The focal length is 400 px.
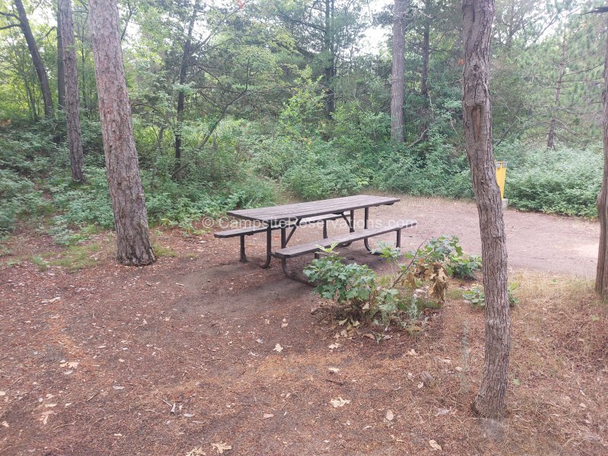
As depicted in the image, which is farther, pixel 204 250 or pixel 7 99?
pixel 7 99

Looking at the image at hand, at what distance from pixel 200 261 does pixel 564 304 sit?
4.31 meters

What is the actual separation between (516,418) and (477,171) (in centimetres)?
147

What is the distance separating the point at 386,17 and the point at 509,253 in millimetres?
11136

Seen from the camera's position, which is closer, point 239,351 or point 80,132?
point 239,351

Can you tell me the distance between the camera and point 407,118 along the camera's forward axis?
1455 cm

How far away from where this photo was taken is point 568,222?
8695mm

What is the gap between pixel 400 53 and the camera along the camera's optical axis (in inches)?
514

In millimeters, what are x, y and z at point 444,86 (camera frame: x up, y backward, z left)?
(4978, -14031, -4952)

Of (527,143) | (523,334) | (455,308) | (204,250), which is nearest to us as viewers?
(523,334)

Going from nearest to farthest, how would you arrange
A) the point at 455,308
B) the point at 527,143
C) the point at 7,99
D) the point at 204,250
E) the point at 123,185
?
the point at 455,308
the point at 123,185
the point at 204,250
the point at 7,99
the point at 527,143

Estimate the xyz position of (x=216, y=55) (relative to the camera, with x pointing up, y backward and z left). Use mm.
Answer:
(3679, -8500, 1852)

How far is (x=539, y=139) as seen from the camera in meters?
14.5

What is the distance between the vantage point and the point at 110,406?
2.57 metres

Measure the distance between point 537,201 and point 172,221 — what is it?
28.5ft

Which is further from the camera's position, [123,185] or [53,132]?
[53,132]

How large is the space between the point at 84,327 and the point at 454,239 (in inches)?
139

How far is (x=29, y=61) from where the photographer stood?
1125 cm

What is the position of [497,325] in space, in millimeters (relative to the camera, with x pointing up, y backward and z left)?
(-564, -2309, -1118)

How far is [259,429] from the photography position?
2.37 meters

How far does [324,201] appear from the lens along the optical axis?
6.62 metres

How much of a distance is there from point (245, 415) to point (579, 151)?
13.2m

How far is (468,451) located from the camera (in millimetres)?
2160
